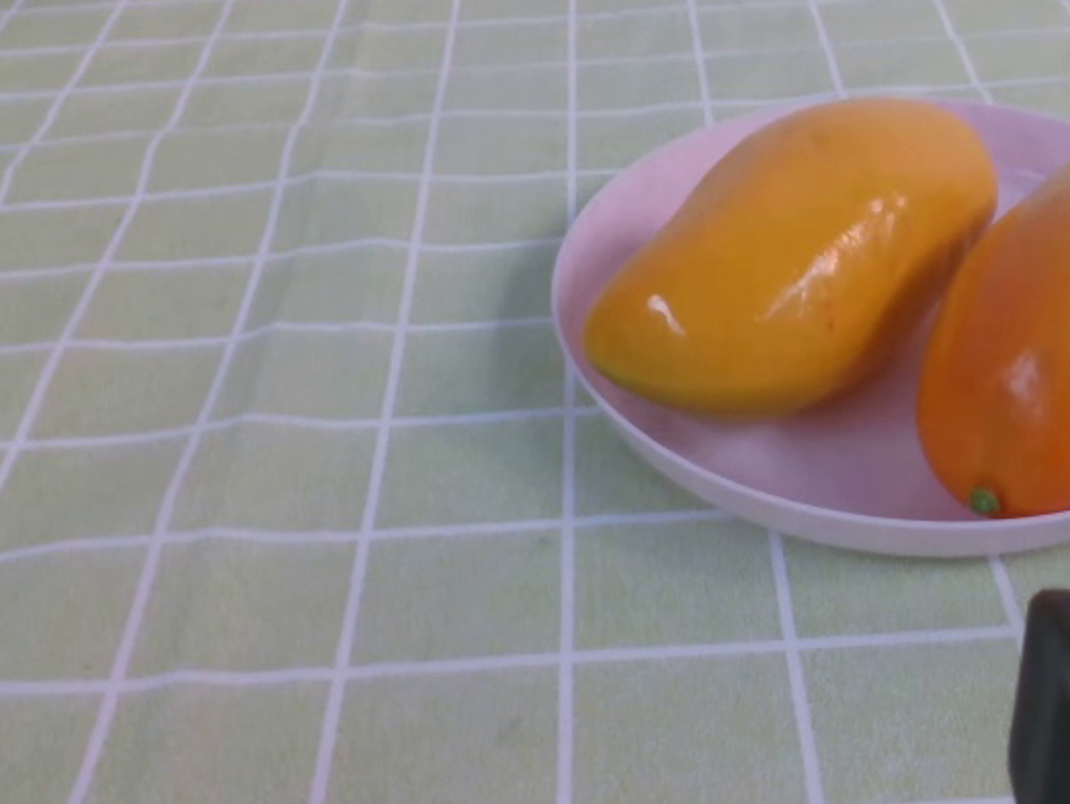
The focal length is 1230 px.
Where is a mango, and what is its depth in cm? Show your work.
Pixel: (825, 234)
Opposite edges: (705, 177), (894, 350)
Size in pixels = √((894 − 705)² + (350 − 177)²) = 256 px
Physical size ≈ 6.2 cm
Depth = focal length × physical size ÷ size in pixels = 1230 × 6.2 ÷ 256 = 29.8 cm
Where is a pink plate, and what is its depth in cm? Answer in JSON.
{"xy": [839, 474], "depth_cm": 29.0}
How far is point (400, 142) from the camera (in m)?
0.418
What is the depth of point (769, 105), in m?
0.423
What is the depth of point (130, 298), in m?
0.360
